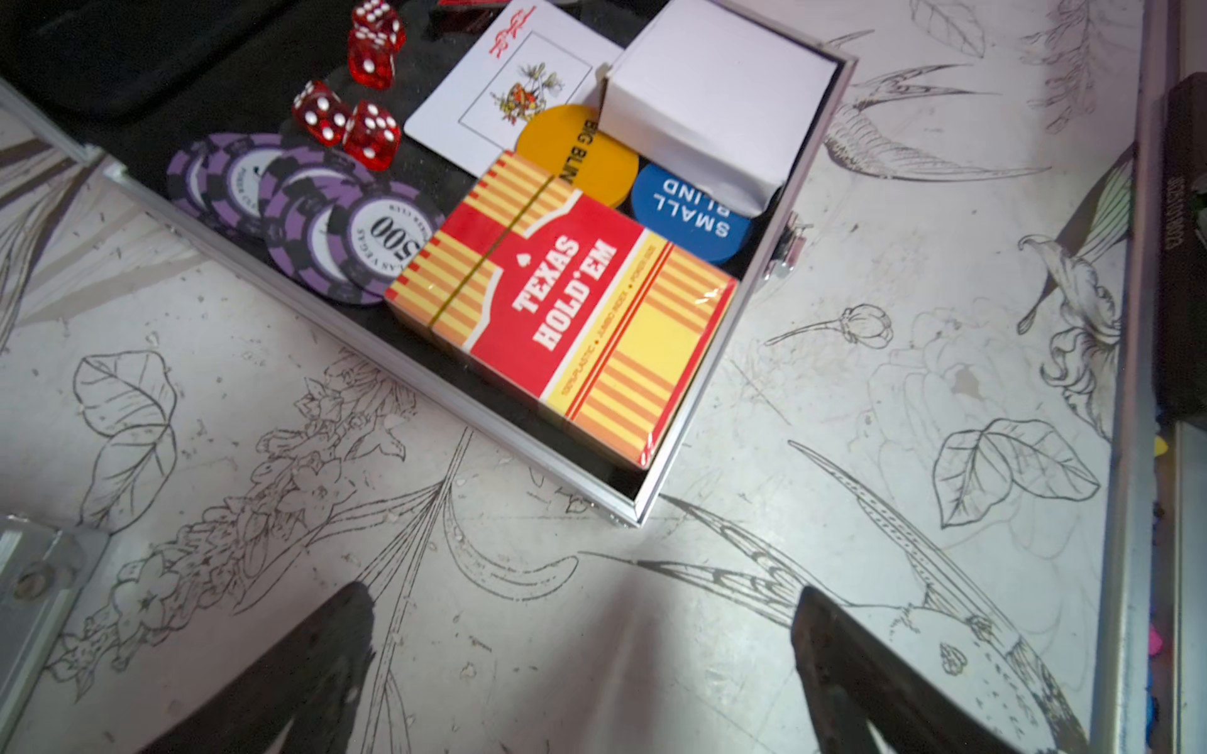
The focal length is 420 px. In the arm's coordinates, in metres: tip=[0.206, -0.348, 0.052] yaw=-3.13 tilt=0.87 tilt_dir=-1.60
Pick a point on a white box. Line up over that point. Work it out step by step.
White box: at (712, 91)
Where the gripper would land: (578, 596)
Error right in the picture ≈ 0.047 m
Error up in the picture ≈ 0.157 m
Picture right, in the arm's axes = (cos(yaw), sin(yaw)) = (cos(-3.13), sin(-3.13)) = (-1.000, -0.012)
Picture up, in the arm's axes = (-sin(yaw), cos(yaw)) = (0.012, -1.000)
Move = error right · picture right + error up · picture up = 0.047 · (-1.000, -0.012) + 0.157 · (0.012, -1.000) = (-0.045, -0.158) m
New position = tip + move = (0.206, -0.348) + (-0.045, -0.158) = (0.161, -0.506) m
Length of the move = √((-0.045)² + (-0.158)²) = 0.164 m
Already lined up (within 0.02 m)? 0.164 ≥ 0.02, so no
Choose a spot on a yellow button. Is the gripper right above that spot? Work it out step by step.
Yellow button: at (568, 156)
Where the gripper would land: (578, 596)
Error right in the picture ≈ -0.005 m
Error up in the picture ≈ 0.143 m
Picture right, in the arm's axes = (cos(yaw), sin(yaw)) = (cos(-3.13), sin(-3.13)) = (-1.000, -0.012)
Picture up, in the arm's axes = (-sin(yaw), cos(yaw)) = (0.012, -1.000)
Move = error right · picture right + error up · picture up = -0.005 · (-1.000, -0.012) + 0.143 · (0.012, -1.000) = (0.007, -0.143) m
New position = tip + move = (0.206, -0.348) + (0.007, -0.143) = (0.213, -0.491) m
Length of the move = √(0.007² + (-0.143)²) = 0.143 m
Lined up (within 0.02 m)? 0.143 ≥ 0.02, so no
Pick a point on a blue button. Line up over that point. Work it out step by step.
Blue button: at (686, 208)
Where the gripper would land: (578, 596)
Error right in the picture ≈ 0.038 m
Error up in the picture ≈ 0.124 m
Picture right, in the arm's axes = (cos(yaw), sin(yaw)) = (cos(-3.13), sin(-3.13)) = (-1.000, -0.012)
Picture up, in the arm's axes = (-sin(yaw), cos(yaw)) = (0.012, -1.000)
Move = error right · picture right + error up · picture up = 0.038 · (-1.000, -0.012) + 0.124 · (0.012, -1.000) = (-0.037, -0.124) m
New position = tip + move = (0.206, -0.348) + (-0.037, -0.124) = (0.169, -0.472) m
Length of the move = √((-0.037)² + (-0.124)²) = 0.129 m
Already lined up (within 0.02 m)? 0.129 ≥ 0.02, so no
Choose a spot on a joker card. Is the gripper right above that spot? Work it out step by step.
Joker card: at (510, 78)
Where the gripper would land: (578, 596)
Error right in the picture ≈ -0.031 m
Error up in the picture ≈ 0.182 m
Picture right, in the arm's axes = (cos(yaw), sin(yaw)) = (cos(-3.13), sin(-3.13)) = (-1.000, -0.012)
Picture up, in the arm's axes = (-sin(yaw), cos(yaw)) = (0.012, -1.000)
Move = error right · picture right + error up · picture up = -0.031 · (-1.000, -0.012) + 0.182 · (0.012, -1.000) = (0.033, -0.182) m
New position = tip + move = (0.206, -0.348) + (0.033, -0.182) = (0.239, -0.530) m
Length of the move = √(0.033² + (-0.182)²) = 0.185 m
Lined up (within 0.02 m)? 0.185 ≥ 0.02, so no
